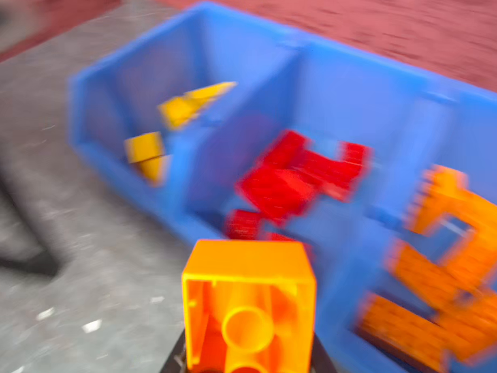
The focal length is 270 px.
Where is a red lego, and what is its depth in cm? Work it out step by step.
Pixel: (242, 227)
Endpoints: (226, 222), (259, 228)
Size in the image = √((259 − 226)² + (228 − 222)²) = 34 px
Actual size ≈ 3.4 cm
Depth = focal length × actual size ÷ size in the image = 270 × 3.4 ÷ 34 = 27.0 cm
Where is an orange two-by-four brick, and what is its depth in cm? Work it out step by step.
Pixel: (412, 337)
Endpoints: (399, 356), (419, 316)
Size in the image = √((419 − 399)² + (356 − 316)²) = 45 px
Actual size ≈ 3.4 cm
Depth = focal length × actual size ÷ size in the image = 270 × 3.4 ÷ 45 = 20.4 cm
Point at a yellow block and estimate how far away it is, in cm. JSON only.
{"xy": [144, 146], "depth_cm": 32.8}
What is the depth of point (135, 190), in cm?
27.4
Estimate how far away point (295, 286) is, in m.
0.067
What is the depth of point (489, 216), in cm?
27.8
